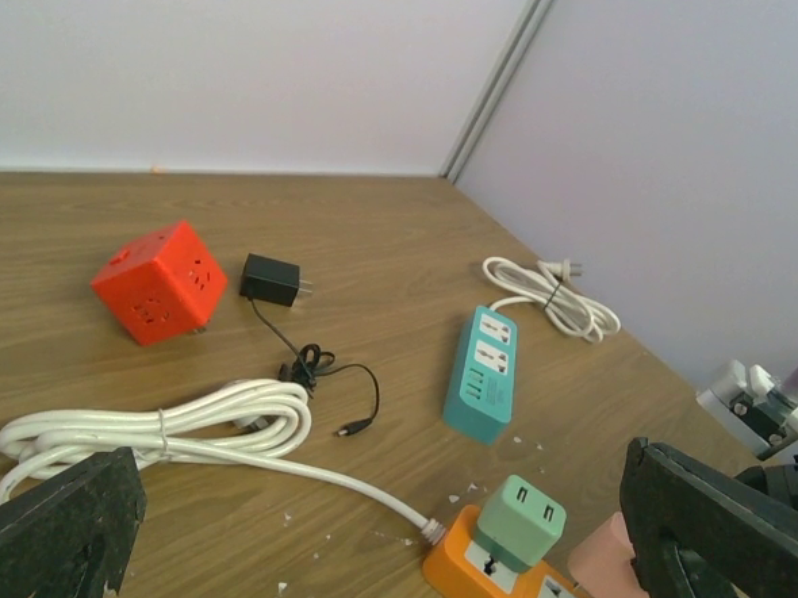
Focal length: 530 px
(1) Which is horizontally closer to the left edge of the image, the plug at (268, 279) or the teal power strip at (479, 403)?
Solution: The plug.
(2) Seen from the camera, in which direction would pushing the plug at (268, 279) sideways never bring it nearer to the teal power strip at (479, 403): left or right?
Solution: Left.
